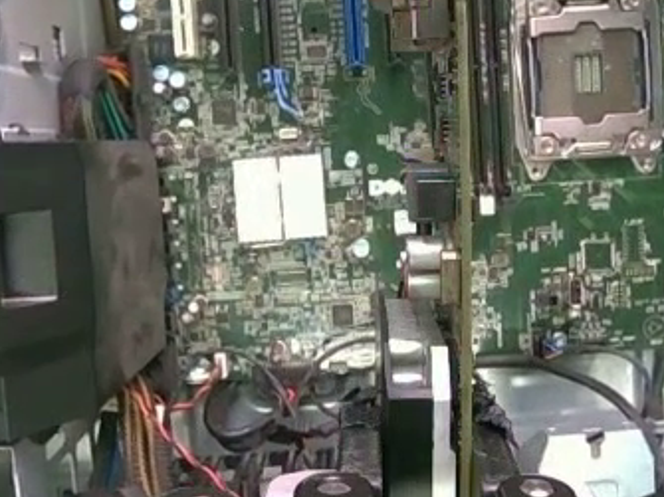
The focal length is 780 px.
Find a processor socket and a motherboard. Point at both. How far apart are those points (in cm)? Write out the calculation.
Processor socket: at (585, 46), depth ≈ 39.1 cm
Motherboard: at (298, 111), depth ≈ 38.9 cm
Difference in the image plane ≈ 14.7 cm
Depth difference = 39.1 - 38.9 = 0.2 cm
Total distance = √(difference in the image plane² + depth difference²) = √(14.7² + 0.2²) = 14.7 cm
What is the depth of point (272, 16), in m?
0.384
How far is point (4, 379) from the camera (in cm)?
25.2
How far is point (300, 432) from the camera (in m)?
0.360
